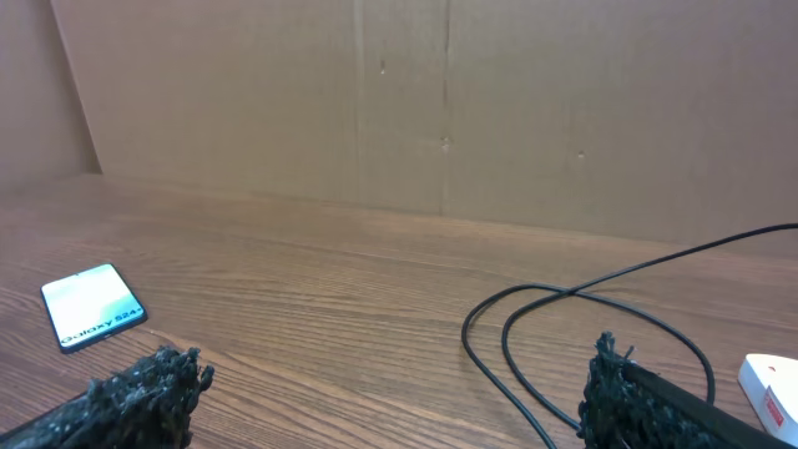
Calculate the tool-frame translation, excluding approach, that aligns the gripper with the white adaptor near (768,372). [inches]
The sideways and vertical offset from the gripper's axis to the white adaptor near (768,372) is 11.1 inches right and 6.3 inches down.
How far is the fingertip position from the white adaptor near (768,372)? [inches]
The fingertips are 14.3 inches from the white adaptor near (768,372).
